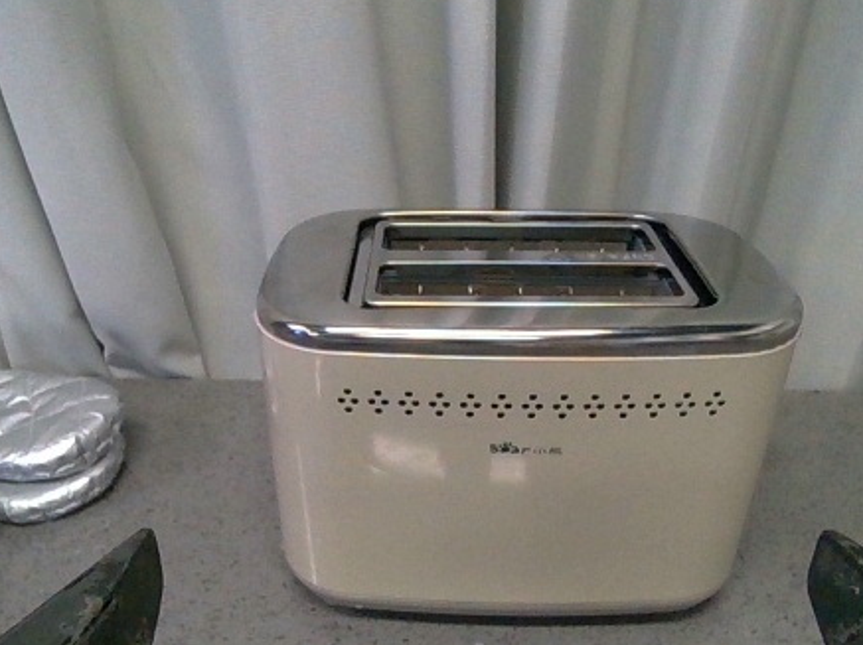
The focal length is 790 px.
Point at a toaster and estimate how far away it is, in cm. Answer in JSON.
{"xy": [534, 466], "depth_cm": 35.6}
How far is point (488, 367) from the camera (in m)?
0.330
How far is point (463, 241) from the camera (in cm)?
43.5
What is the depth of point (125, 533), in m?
0.485
